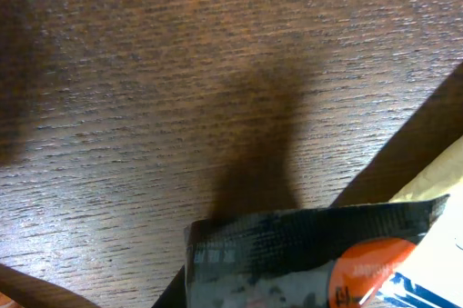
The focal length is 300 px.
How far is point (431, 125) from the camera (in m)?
0.08
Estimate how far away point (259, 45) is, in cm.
6.5
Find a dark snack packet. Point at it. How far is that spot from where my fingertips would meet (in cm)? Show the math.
Where the fingertips would meet: pixel (255, 271), depth ≈ 9.5 cm
Dark snack packet: pixel (287, 268), depth ≈ 5.4 cm
Ahead = object depth - fingertip depth = 5.4 - 9.5 = -4.1 cm
Right of the fingertips ≈ 0.6 cm
Down from the fingertips ≈ -1.5 cm
Distance = √(ahead² + right² + down²) = √((-4.1)² + 0.6² + (-1.5)²) = 4.4 cm
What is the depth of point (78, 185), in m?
0.08
